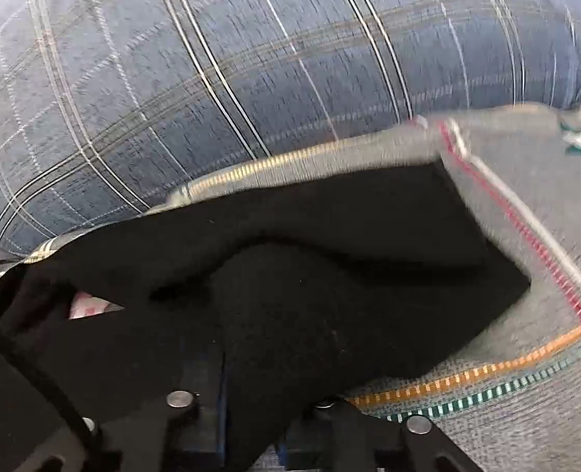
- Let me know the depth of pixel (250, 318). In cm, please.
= 10.5
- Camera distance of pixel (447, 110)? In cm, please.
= 28.4
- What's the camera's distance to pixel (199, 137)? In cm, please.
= 29.6
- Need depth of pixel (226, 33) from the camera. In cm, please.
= 24.7
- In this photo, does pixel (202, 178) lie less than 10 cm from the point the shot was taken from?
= no
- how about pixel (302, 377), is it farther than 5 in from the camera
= no
